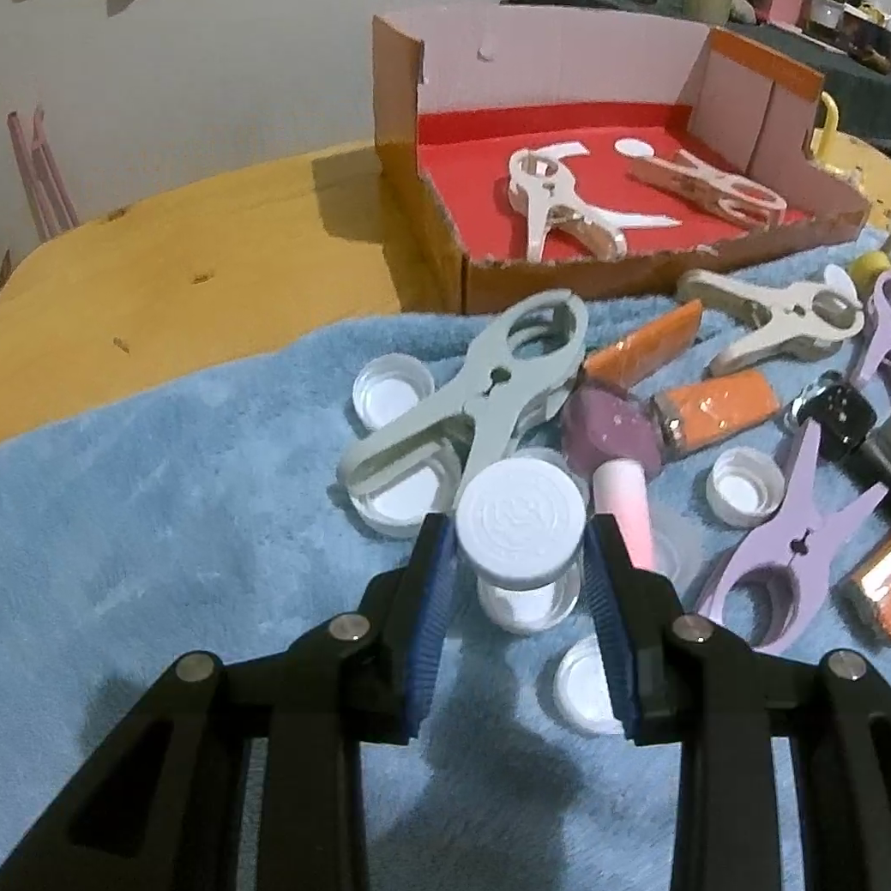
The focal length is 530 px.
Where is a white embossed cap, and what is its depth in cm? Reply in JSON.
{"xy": [519, 514], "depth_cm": 12.1}
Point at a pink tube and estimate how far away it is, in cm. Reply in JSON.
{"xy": [619, 484], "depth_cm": 16.3}
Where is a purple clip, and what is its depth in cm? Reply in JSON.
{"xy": [791, 553], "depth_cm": 15.8}
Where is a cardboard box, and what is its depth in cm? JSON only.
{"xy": [466, 81], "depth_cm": 32.5}
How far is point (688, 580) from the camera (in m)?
0.165
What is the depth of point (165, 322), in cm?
24.0
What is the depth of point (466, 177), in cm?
32.5
